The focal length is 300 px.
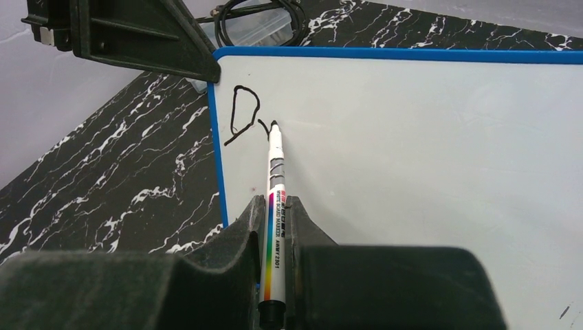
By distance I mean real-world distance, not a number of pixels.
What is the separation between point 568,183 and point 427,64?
0.309 ft

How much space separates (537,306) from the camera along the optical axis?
0.181 metres

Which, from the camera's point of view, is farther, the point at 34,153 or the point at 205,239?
the point at 34,153

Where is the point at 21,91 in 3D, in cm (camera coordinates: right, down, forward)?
(-44.7, -12.6, 48.8)

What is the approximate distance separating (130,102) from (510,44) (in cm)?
60.4

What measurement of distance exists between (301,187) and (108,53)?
153mm

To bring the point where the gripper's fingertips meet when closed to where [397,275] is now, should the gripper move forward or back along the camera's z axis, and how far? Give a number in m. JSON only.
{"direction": "back", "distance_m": 0.117}

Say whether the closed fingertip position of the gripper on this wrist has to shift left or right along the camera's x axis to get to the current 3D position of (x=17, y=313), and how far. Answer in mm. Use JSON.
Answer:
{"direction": "left", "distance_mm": 20}

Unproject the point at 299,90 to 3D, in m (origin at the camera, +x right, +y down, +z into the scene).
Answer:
(0.005, -0.049, 0.190)

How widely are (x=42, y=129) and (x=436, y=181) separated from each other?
2.117 feet

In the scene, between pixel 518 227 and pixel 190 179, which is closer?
pixel 518 227

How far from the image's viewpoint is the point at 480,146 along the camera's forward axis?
0.161 meters

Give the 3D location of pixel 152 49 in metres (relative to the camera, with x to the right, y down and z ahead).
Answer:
(-0.091, -0.078, 0.193)

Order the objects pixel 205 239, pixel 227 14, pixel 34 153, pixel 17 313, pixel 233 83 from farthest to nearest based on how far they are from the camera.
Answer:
pixel 34 153 → pixel 227 14 → pixel 205 239 → pixel 233 83 → pixel 17 313

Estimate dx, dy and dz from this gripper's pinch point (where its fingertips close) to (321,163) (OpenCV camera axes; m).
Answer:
(0.028, -0.020, 0.053)

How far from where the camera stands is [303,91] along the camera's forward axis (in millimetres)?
189

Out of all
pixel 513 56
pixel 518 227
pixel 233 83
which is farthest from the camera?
pixel 233 83

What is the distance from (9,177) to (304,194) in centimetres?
59.0

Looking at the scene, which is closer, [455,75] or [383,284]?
[383,284]

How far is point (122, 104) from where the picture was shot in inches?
21.05

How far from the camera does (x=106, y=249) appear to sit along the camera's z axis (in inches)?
14.61

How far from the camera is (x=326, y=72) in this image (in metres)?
0.179

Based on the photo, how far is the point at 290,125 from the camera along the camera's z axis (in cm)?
20.1

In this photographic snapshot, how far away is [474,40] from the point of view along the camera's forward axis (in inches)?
16.48

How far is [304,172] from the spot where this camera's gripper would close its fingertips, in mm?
63

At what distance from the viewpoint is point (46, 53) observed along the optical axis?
48.9cm

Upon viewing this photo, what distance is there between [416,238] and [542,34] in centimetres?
39.3
